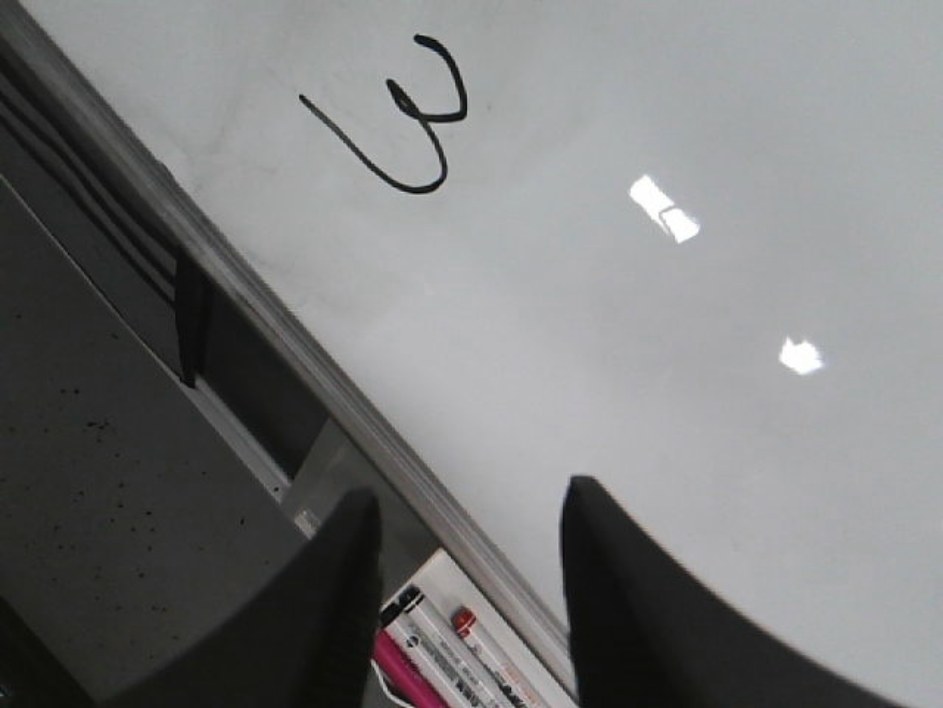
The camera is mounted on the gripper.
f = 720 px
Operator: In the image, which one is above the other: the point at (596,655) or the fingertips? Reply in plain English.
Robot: In the image, the fingertips are above the point at (596,655).
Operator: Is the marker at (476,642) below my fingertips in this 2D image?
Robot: Yes.
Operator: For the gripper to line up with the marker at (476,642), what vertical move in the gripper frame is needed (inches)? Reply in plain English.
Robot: Roughly 10.6 inches down.
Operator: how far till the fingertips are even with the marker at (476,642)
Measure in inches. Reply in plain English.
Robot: 10.3 inches more.
